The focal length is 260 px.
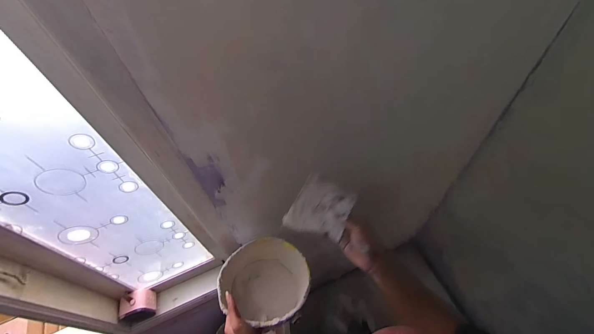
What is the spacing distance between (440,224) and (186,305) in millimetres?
1162

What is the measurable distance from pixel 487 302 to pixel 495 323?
0.085m

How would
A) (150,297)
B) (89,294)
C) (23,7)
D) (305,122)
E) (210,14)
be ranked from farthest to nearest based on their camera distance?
(150,297)
(89,294)
(305,122)
(210,14)
(23,7)

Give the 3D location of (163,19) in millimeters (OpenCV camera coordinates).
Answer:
(-205, -226, 397)

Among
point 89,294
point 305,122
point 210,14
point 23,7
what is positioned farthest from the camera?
point 89,294

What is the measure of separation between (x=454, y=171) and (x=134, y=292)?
4.166 ft

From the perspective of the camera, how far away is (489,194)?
96.8 cm

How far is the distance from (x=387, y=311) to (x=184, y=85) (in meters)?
1.225

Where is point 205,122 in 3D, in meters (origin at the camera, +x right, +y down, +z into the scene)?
(-0.164, -0.081, 0.466)

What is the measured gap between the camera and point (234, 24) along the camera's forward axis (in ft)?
1.468

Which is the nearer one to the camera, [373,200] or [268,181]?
[268,181]

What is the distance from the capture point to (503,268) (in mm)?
978

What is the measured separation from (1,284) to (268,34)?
732mm

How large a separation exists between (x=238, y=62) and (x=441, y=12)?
48.0 cm

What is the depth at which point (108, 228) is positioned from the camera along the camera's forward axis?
2.036ft

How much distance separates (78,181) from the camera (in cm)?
50.4

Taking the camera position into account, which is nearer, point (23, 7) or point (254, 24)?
point (23, 7)

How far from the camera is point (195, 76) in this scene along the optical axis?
1.467 ft

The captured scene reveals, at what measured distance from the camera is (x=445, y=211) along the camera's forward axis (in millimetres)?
1210

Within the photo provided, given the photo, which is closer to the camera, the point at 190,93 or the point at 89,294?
the point at 190,93

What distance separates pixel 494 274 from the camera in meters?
1.021

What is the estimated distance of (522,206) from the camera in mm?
824

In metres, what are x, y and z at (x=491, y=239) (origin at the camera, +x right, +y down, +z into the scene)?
(0.753, 0.282, 1.004)
